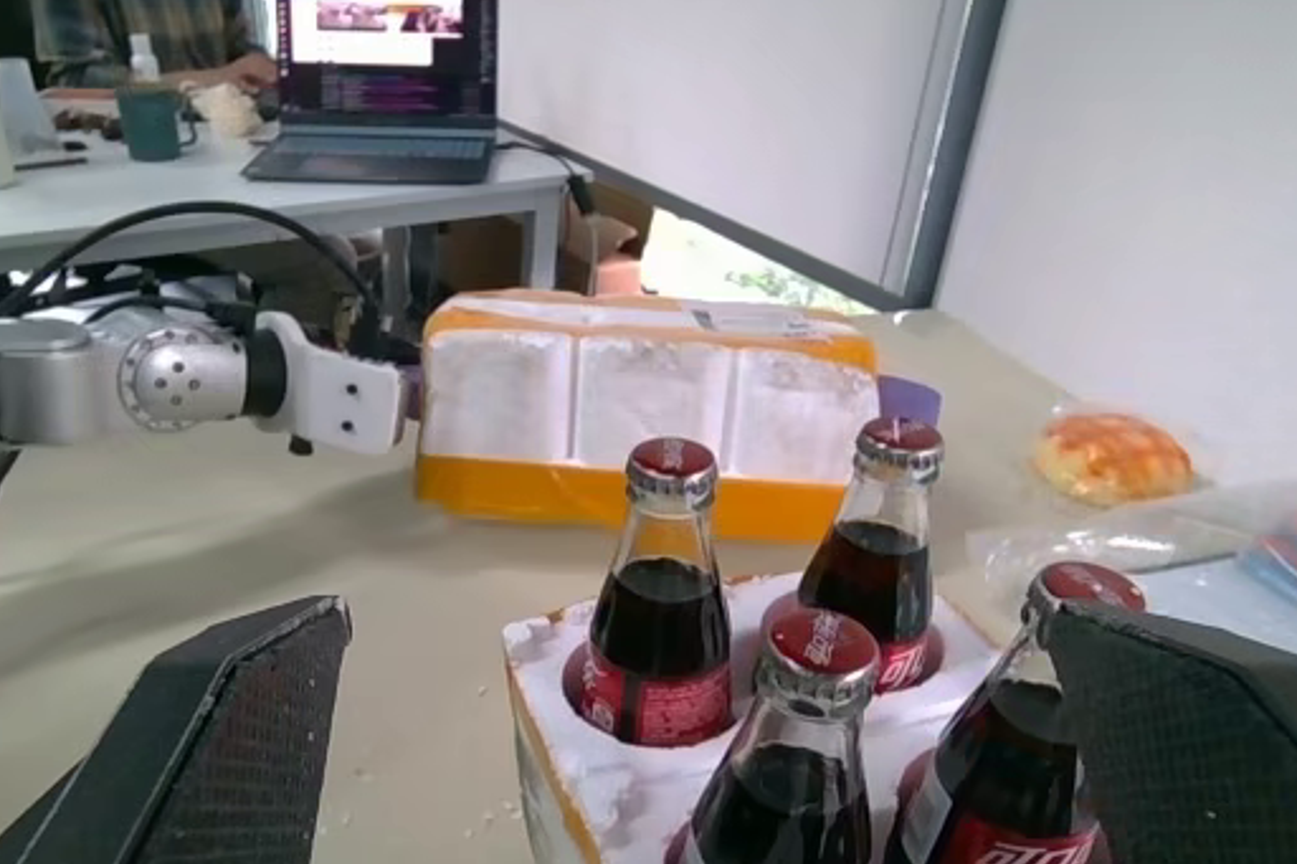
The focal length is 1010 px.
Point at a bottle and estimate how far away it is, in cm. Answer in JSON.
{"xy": [771, 855], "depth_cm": 25.1}
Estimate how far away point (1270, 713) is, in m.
0.07
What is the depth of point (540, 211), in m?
1.46
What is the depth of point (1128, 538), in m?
0.55
